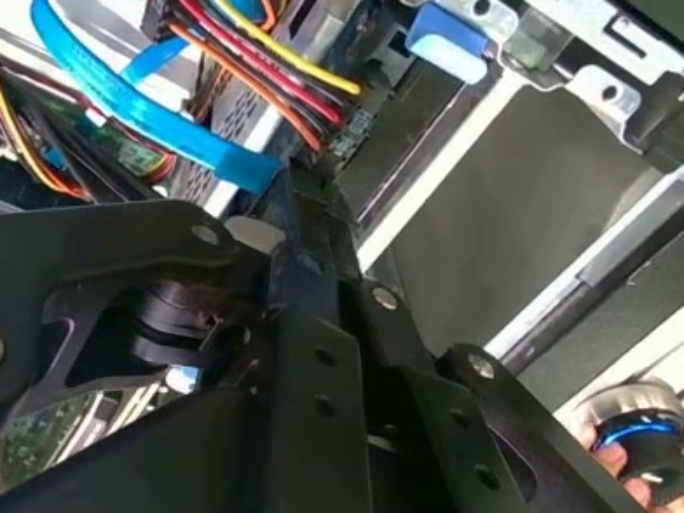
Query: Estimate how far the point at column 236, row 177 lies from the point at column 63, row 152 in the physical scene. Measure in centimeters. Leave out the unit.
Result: 11
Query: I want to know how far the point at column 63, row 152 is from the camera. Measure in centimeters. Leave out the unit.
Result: 25
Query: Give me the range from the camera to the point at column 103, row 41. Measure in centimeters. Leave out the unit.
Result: 29
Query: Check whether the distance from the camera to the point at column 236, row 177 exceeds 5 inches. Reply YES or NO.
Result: YES.
